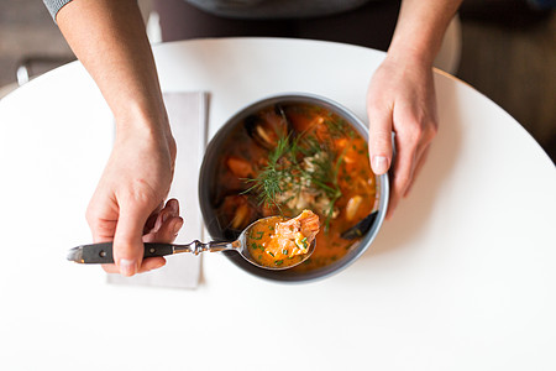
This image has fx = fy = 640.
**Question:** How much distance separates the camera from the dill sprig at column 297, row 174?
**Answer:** 540 millimetres.

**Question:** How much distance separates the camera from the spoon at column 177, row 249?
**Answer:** 498 millimetres.

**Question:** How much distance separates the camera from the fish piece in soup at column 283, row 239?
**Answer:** 471 millimetres.

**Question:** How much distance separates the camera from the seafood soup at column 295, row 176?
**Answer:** 538 millimetres.

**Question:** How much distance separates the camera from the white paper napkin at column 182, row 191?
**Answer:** 593 millimetres.

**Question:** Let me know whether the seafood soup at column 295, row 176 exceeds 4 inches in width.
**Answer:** Yes

